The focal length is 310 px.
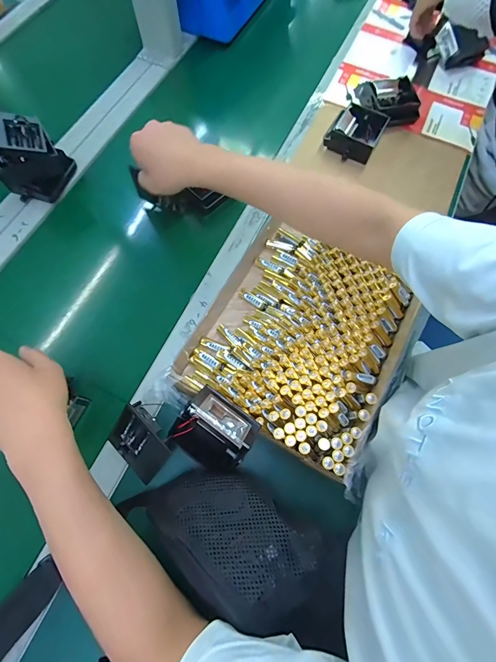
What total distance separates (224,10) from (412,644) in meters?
1.003

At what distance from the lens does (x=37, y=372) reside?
33.0 cm

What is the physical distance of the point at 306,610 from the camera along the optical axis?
11.78 inches

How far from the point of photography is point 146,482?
1.306 feet

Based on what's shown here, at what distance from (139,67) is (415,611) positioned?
0.980 m

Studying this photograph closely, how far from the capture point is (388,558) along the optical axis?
251mm

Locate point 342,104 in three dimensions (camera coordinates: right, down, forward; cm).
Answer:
(19.3, -46.0, 63.6)

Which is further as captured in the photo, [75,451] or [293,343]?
[293,343]

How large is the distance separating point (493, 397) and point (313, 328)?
0.791 feet

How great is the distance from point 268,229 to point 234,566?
1.481 ft

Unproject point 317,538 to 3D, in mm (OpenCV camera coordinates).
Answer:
(75, 224, 338)

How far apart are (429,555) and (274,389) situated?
22.8cm

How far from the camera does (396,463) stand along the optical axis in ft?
0.987

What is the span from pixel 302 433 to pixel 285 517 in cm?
9.4

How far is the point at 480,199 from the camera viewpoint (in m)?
0.777

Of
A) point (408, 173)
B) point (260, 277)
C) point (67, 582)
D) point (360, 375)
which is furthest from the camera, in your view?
point (408, 173)

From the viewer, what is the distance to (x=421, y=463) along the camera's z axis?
10.37 inches

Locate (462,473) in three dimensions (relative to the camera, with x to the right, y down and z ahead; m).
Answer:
(0.156, 0.103, 0.226)

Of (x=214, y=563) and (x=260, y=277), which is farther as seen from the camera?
(x=260, y=277)

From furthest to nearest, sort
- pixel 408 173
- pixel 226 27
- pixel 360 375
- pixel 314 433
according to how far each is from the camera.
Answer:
1. pixel 226 27
2. pixel 408 173
3. pixel 360 375
4. pixel 314 433

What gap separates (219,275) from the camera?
511 mm

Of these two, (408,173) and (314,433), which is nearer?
(314,433)

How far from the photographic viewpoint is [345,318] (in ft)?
1.482
